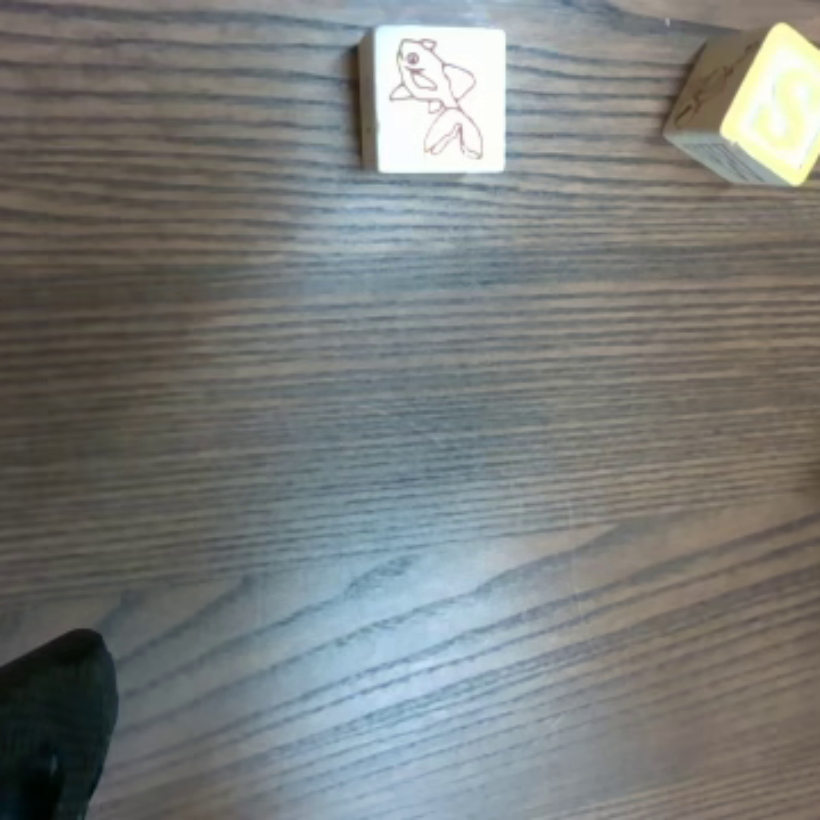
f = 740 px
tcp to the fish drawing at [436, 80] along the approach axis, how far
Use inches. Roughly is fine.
4 inches
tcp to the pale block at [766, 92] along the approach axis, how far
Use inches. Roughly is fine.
5 inches
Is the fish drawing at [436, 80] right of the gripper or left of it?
left
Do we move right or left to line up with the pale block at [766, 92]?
right
